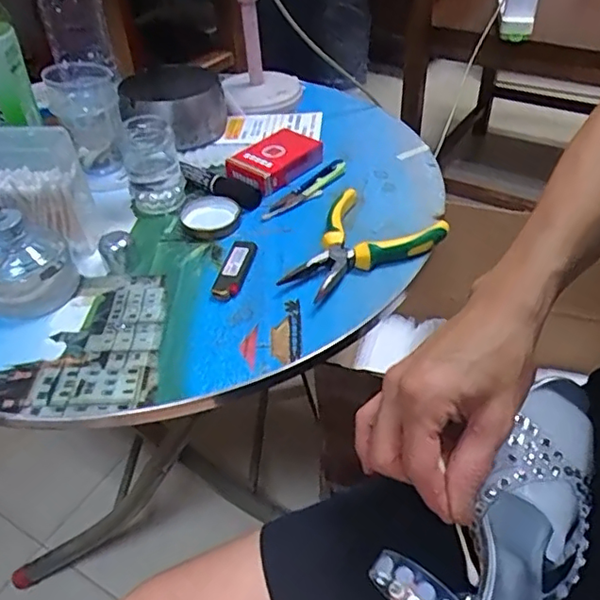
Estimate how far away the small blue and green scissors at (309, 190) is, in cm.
55.6
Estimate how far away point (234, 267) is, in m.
0.465
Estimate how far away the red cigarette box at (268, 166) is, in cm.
58.1
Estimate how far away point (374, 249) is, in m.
0.465
